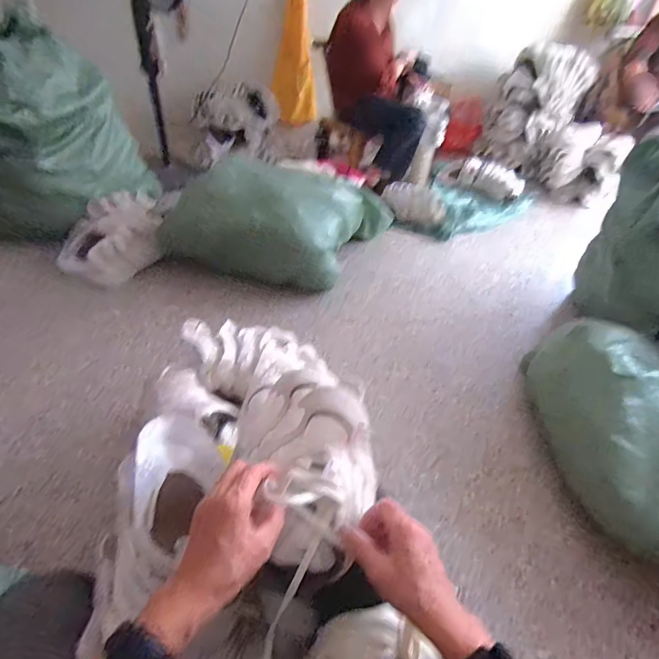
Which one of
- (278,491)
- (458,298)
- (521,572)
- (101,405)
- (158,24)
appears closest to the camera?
(278,491)

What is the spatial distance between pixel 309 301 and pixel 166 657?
1229 mm

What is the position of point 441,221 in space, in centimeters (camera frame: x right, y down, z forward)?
(48.7, -47.0, 187.2)

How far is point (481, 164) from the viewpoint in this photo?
7.182ft

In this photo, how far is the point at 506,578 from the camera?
90.4 centimetres

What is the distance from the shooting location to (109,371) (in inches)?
49.75

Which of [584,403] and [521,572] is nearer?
[521,572]

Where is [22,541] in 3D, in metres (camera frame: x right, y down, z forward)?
(-0.639, 0.442, 0.900)

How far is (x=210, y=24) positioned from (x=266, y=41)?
0.998 ft

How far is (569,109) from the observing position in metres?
2.222

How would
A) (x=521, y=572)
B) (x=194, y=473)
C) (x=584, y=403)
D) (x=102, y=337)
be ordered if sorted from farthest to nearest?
(x=102, y=337) → (x=584, y=403) → (x=521, y=572) → (x=194, y=473)

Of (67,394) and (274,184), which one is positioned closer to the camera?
(67,394)

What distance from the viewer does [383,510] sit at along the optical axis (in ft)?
1.445

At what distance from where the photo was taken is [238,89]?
2.070 meters

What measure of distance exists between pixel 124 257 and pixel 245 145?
38.89 inches

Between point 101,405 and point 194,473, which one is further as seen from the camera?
point 101,405

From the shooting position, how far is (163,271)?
150.6 cm

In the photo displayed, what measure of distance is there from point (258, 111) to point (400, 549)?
2.161 m

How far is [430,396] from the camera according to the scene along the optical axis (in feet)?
4.086

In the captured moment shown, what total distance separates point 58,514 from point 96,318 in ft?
2.181

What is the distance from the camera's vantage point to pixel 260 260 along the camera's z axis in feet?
4.837

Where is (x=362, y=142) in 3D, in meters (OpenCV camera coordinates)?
(0.161, -0.904, 2.085)

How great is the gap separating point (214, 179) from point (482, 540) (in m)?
1.291
